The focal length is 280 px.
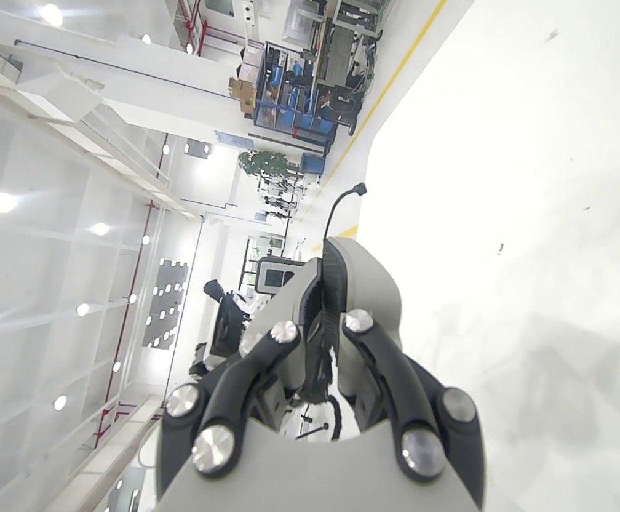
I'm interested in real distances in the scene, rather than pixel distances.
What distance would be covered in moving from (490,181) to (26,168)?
639.1cm

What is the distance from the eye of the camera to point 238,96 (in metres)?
4.394

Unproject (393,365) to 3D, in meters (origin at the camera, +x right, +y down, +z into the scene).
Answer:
(0.023, 0.030, 0.073)

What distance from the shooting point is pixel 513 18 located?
0.307 metres

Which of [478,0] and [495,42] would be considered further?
[478,0]

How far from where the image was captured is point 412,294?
406 mm

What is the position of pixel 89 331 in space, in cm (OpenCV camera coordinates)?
(-450.0, 154.5, 581.2)

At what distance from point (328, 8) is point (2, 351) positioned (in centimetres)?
656.5

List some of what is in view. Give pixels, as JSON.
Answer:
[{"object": "thin black zip tie", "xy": [360, 189]}]

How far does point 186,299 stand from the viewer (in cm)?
711.5

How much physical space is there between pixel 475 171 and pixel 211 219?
7569mm

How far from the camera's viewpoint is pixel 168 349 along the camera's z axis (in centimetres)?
697.7

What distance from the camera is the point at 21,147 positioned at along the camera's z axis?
4395mm

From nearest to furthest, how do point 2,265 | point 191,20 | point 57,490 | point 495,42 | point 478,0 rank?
1. point 495,42
2. point 478,0
3. point 2,265
4. point 57,490
5. point 191,20

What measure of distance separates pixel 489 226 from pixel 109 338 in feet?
26.315

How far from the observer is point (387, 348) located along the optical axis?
3.09 inches

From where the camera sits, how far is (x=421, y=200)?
17.00 inches

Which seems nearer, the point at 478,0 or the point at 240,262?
the point at 478,0
